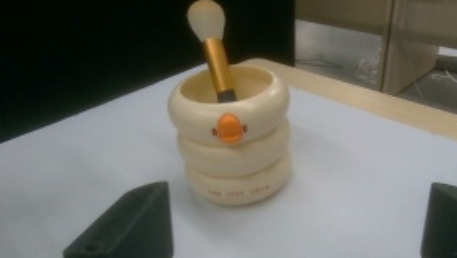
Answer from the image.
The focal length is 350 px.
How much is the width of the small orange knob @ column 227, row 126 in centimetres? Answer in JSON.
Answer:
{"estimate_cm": 2.1}
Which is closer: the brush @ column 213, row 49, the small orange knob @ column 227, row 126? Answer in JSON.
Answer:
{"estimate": "small orange knob"}
